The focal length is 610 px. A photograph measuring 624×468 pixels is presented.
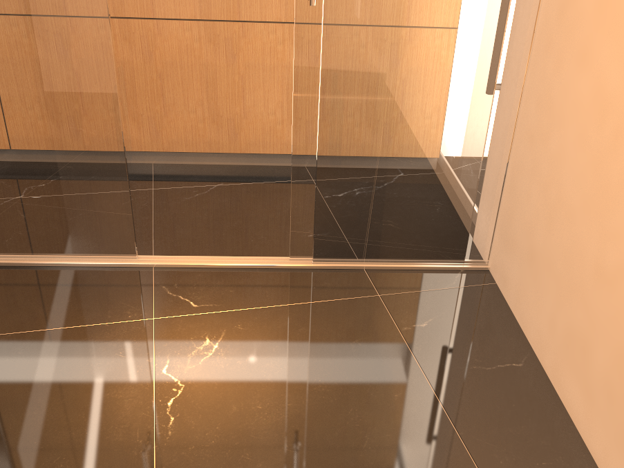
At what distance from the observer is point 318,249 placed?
2.95 metres

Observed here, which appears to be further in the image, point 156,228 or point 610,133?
point 156,228

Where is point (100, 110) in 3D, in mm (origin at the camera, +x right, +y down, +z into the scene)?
(-901, -527, 2610)

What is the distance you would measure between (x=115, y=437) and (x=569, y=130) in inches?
74.7

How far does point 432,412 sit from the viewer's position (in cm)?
217

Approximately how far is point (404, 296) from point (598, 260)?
0.98 meters

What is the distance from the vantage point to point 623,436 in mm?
1835

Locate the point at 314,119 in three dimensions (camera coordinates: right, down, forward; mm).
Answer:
(9, -499, 2667)

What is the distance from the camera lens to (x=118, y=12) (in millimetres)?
3566

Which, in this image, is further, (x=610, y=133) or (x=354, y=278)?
(x=354, y=278)

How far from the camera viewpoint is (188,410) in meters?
2.13

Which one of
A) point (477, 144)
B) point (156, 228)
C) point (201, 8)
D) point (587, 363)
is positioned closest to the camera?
point (587, 363)

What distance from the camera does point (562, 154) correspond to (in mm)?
2258

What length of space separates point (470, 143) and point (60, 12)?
5.87 ft

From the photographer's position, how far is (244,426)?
6.81ft

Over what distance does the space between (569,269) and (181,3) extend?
2615mm

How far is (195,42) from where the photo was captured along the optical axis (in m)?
3.66

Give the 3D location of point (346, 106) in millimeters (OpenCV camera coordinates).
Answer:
(148, -543, 2614)

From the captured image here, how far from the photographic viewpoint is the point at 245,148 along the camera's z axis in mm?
3998

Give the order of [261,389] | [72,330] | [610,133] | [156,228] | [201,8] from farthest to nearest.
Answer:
[201,8] → [156,228] → [72,330] → [261,389] → [610,133]

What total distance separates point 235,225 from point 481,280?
132cm

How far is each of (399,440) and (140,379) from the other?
3.14 feet

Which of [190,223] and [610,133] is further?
[190,223]
